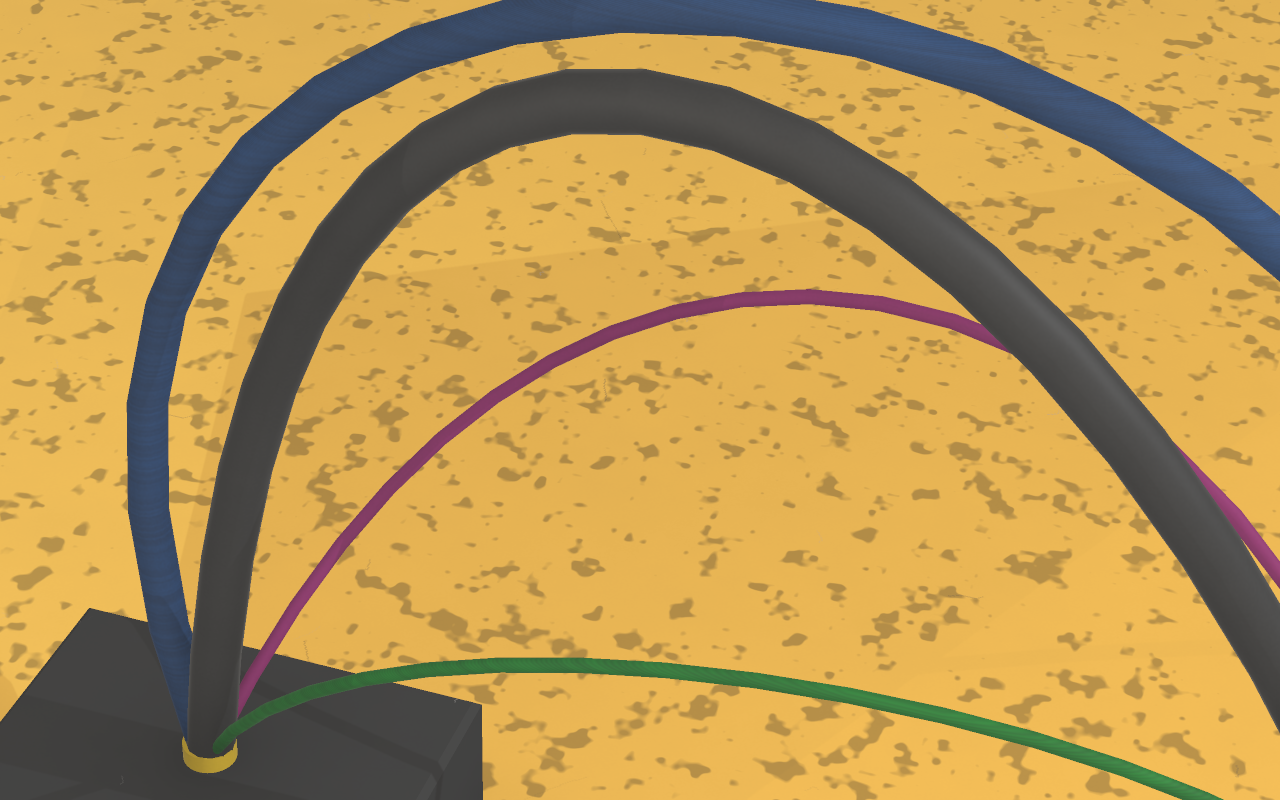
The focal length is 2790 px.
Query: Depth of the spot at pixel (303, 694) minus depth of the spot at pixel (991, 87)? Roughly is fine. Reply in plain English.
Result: The spot at pixel (303, 694) sits deeper in the scene than the spot at pixel (991, 87), by 9 cm.
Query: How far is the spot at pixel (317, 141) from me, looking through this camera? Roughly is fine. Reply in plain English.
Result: Looking through the camera, the spot at pixel (317, 141) is about 112 cm away.
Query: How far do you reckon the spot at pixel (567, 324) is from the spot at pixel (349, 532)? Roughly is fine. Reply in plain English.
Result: The segment joining the spot at pixel (567, 324) and the spot at pixel (349, 532) has a length of 28 cm.
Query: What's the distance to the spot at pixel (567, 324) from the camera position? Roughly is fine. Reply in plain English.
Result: From where the picture was taken, the spot at pixel (567, 324) is about 102 cm away.
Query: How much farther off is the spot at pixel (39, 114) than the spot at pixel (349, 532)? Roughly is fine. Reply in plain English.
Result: The additional distance from the camera to the spot at pixel (39, 114), beyond the spot at pixel (349, 532), is 38 cm.
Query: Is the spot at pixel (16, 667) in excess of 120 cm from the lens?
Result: no
